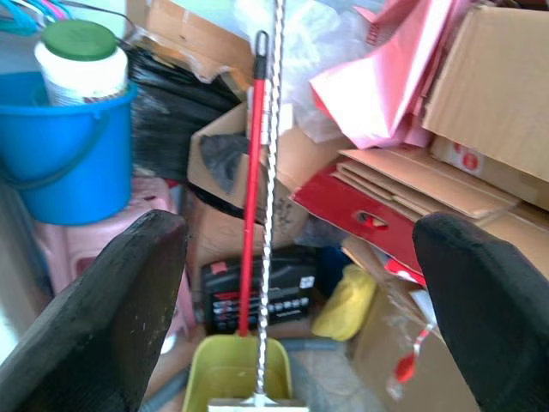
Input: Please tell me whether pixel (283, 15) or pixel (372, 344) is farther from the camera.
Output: pixel (372, 344)
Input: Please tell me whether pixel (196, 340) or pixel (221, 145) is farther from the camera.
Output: pixel (196, 340)
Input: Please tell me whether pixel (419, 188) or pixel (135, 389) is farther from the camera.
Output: pixel (419, 188)
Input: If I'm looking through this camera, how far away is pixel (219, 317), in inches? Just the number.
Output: 36.1
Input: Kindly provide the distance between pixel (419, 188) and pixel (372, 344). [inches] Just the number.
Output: 20.2
